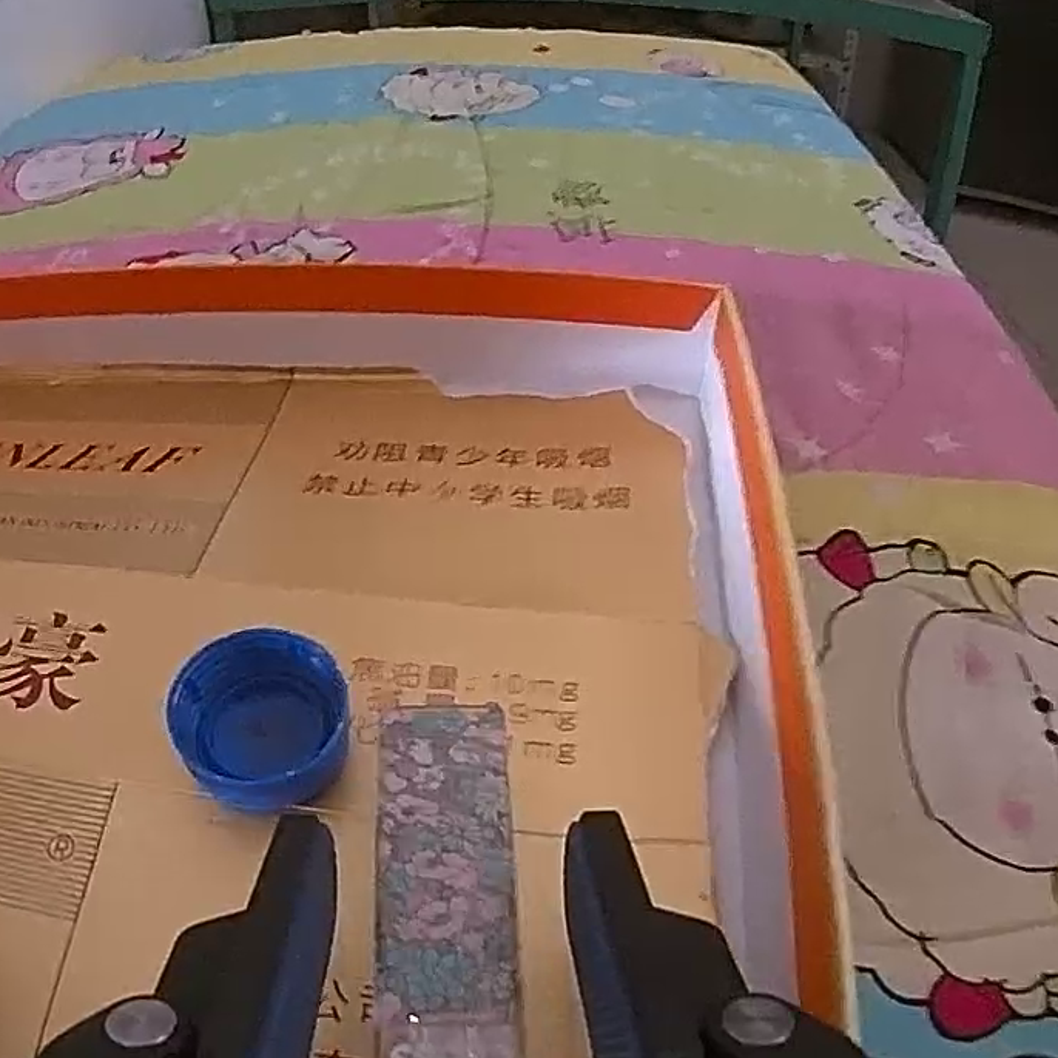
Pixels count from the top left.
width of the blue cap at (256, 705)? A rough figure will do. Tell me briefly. Around 3 cm across.
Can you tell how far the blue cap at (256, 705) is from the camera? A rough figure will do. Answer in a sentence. The depth is 16 cm.
